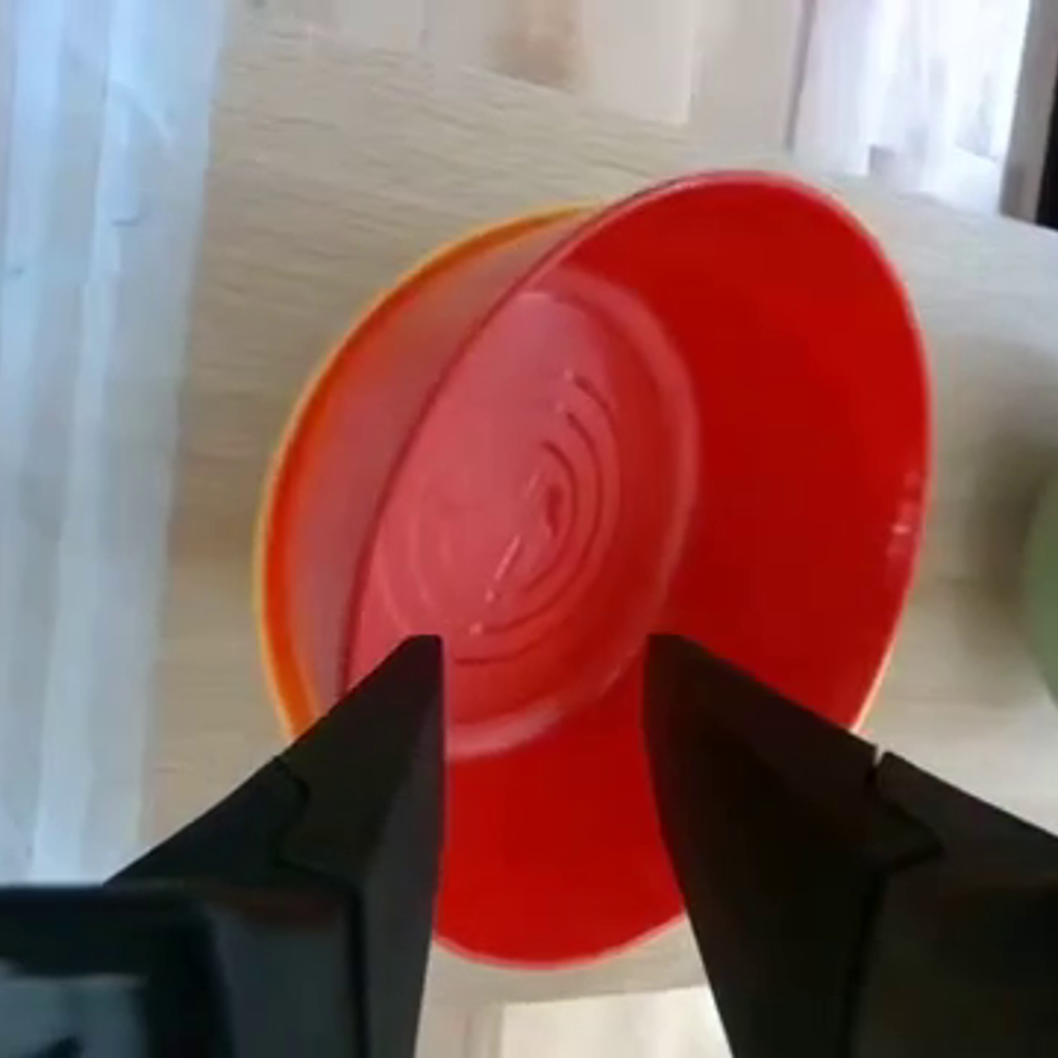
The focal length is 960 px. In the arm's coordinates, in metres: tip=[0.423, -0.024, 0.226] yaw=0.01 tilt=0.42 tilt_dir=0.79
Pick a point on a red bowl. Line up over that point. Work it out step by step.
Red bowl: pixel (656, 504)
Spot straight below the gripper: (426, 612)
Gap right in the picture ≈ 0.047 m
Gap up in the picture ≈ 0.019 m
Picture right, in the arm's axes = (cos(yaw), sin(yaw)) = (cos(0.01), sin(0.01)) = (1.000, 0.010)
Picture up, in the arm's axes = (-sin(yaw), cos(yaw)) = (-0.010, 1.000)
Move = gap right · picture right + gap up · picture up = 0.047 · (1.000, 0.010) + 0.019 · (-0.010, 1.000) = (0.047, 0.019) m
Target = tip + move = (0.423, -0.024) + (0.047, 0.019) = (0.470, -0.005) m
Distance to move = √(0.047² + 0.019²) = 0.051 m
Already lined up (within 0.02 m)? 0.051 ≥ 0.02, so no
